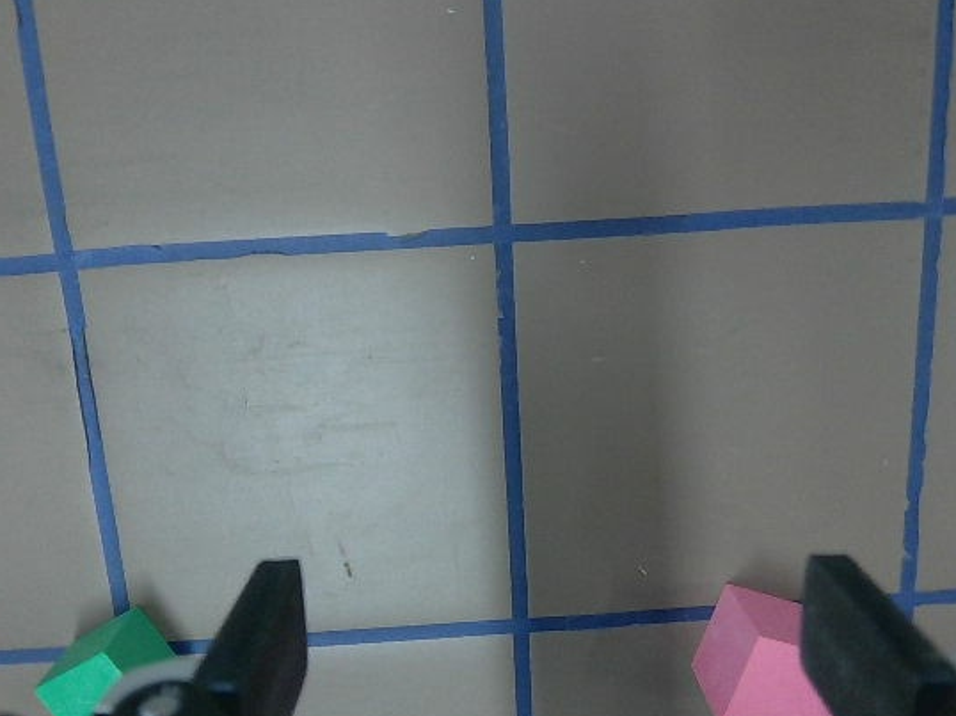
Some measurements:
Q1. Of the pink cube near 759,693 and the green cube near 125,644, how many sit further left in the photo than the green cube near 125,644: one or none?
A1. none

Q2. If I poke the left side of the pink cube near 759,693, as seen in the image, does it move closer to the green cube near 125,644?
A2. no

